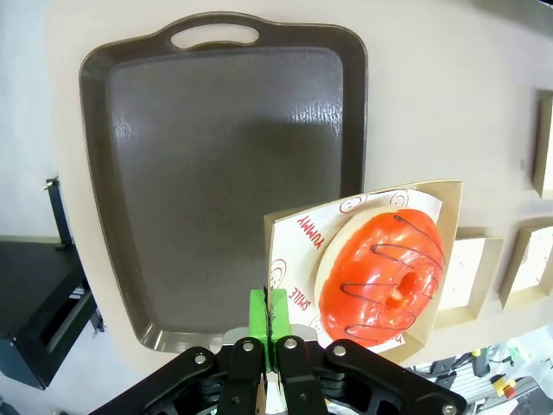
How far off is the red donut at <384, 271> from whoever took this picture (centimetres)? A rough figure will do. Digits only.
16
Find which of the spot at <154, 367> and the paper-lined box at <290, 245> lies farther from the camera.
spot at <154, 367>
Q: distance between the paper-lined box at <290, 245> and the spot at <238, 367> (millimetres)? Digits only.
72
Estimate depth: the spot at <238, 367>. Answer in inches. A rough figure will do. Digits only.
4
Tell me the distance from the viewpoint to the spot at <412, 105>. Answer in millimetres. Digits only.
303
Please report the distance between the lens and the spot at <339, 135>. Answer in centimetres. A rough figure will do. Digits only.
31
